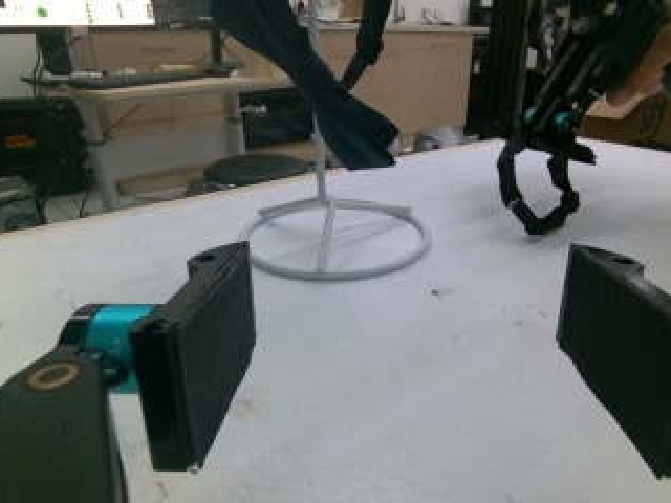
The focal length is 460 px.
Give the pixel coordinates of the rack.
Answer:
[338, 237]

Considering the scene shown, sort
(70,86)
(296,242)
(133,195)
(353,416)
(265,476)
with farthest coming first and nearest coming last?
1. (133,195)
2. (70,86)
3. (296,242)
4. (353,416)
5. (265,476)

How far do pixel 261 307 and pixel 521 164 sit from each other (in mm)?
386

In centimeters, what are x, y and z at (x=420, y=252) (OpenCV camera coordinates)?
(5.7, 0.1, 30.3)

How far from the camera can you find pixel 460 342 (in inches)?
8.57

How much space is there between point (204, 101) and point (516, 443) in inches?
93.30

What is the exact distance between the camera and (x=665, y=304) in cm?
7.2

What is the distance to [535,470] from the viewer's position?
0.499ft

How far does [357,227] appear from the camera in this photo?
1.161ft

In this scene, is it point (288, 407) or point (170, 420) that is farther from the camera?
point (288, 407)

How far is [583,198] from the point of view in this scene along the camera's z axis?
0.405m

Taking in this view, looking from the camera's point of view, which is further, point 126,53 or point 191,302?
point 126,53

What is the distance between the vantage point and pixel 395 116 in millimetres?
3224

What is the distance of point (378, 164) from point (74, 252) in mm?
222

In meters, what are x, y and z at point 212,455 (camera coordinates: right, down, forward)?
(-0.043, 0.073, 0.165)

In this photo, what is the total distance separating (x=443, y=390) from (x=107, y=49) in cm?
245.6

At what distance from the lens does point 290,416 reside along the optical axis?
0.590 ft

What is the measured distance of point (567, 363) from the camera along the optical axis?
20.2cm
